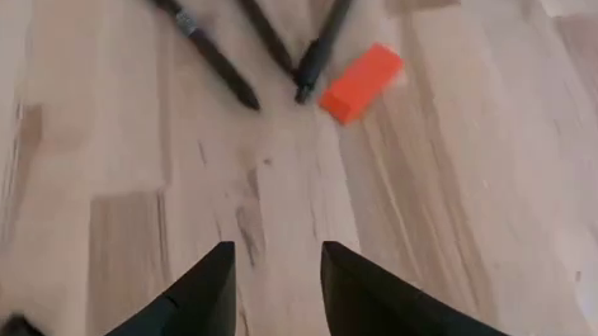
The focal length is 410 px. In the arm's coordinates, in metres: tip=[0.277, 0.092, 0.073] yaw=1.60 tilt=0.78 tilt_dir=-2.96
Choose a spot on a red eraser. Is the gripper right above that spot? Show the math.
Red eraser: at (361, 81)
Spot straight below the gripper: (295, 299)
Offset right in the picture ≈ 0.039 m
Offset up in the picture ≈ 0.111 m
Picture right, in the arm's axes = (cos(yaw), sin(yaw)) = (cos(1.60), sin(1.60)) = (-0.029, 1.000)
Picture up, in the arm's axes = (-sin(yaw), cos(yaw)) = (-1.000, -0.029)
Move = offset right × picture right + offset up × picture up = 0.039 × (-0.029, 1.000) + 0.111 × (-1.000, -0.029) = (-0.112, 0.036) m
New position = tip + move = (0.277, 0.092) + (-0.112, 0.036) = (0.165, 0.128) m
Distance to move = √((-0.112)² + 0.036²) = 0.118 m
Lined up (within 0.02 m)? 0.118 ≥ 0.02, so no
